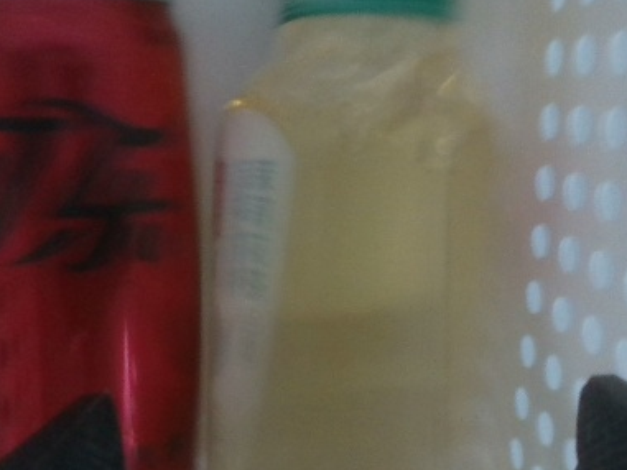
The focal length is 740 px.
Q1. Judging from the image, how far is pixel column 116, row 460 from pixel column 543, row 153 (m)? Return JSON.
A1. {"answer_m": 0.151}

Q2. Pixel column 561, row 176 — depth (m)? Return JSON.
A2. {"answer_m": 0.217}

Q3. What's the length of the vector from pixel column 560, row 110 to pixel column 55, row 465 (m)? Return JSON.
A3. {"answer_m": 0.170}

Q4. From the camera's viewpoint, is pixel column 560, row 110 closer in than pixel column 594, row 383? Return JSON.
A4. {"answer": false}

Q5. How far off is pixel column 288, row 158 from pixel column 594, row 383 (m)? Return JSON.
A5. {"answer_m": 0.108}

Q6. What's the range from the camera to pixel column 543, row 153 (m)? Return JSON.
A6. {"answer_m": 0.216}

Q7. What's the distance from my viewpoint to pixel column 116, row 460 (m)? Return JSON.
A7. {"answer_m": 0.117}

